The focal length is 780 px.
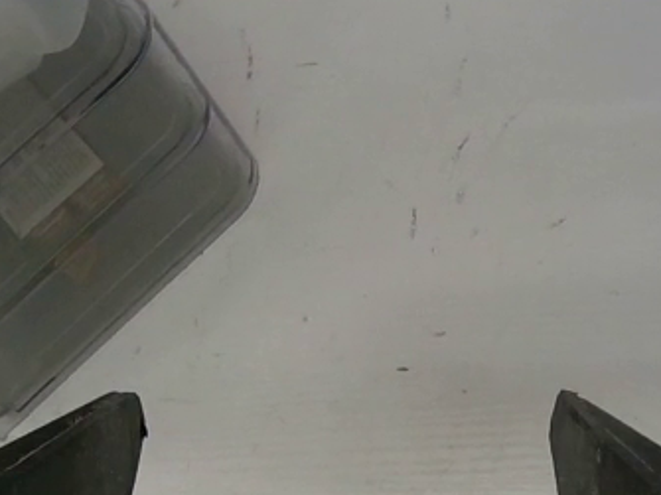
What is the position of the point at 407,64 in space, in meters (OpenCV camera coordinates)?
(0.038, -0.089, 0.390)

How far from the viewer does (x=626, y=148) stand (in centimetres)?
33.7

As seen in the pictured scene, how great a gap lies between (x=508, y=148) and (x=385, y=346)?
0.107 m

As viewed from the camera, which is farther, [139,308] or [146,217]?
[139,308]

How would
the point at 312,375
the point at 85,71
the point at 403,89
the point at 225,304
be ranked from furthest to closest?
the point at 403,89 → the point at 225,304 → the point at 312,375 → the point at 85,71

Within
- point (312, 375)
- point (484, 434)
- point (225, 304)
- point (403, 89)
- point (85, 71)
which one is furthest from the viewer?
point (403, 89)

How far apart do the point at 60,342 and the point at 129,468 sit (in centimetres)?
22.3

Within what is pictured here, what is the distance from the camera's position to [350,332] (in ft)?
1.104

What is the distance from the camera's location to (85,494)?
0.398 ft

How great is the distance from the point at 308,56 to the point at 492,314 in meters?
0.173

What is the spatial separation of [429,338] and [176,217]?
0.124 metres

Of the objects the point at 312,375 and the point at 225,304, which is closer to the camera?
the point at 312,375

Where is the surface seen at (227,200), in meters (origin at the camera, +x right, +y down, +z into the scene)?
(-0.047, -0.021, 0.369)

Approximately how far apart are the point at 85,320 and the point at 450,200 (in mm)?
173

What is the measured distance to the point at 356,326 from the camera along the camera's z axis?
0.337 metres

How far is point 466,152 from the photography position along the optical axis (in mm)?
359

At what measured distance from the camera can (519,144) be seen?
353mm

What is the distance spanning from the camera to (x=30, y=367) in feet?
1.143

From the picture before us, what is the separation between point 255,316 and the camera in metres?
0.354

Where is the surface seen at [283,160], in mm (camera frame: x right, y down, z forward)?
(-23, -41, 387)

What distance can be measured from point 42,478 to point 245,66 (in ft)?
1.107

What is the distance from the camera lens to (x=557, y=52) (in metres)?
0.369

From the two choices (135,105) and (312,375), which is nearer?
(135,105)
